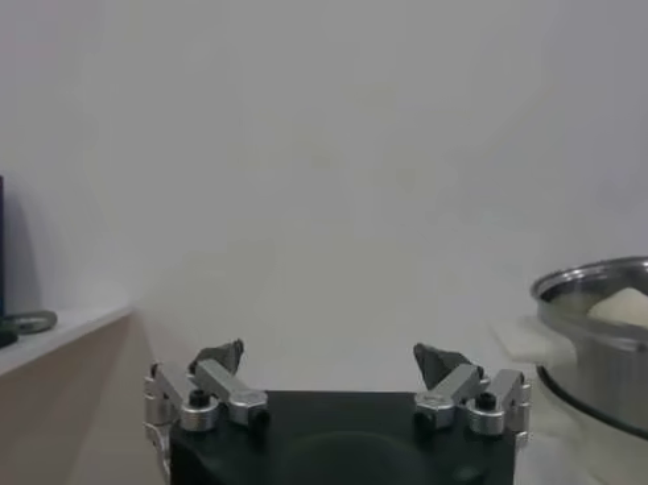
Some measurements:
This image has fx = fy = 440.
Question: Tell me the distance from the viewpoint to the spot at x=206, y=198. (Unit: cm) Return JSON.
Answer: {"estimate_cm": 74.5}

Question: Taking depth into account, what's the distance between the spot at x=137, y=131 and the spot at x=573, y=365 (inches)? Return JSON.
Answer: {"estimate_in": 28.4}

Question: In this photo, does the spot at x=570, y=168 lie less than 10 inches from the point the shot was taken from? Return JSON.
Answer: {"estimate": false}

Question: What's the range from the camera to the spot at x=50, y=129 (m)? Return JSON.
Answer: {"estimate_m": 0.765}

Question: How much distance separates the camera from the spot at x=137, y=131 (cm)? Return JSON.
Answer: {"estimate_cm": 74.8}

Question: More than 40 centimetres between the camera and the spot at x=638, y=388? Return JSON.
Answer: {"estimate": false}

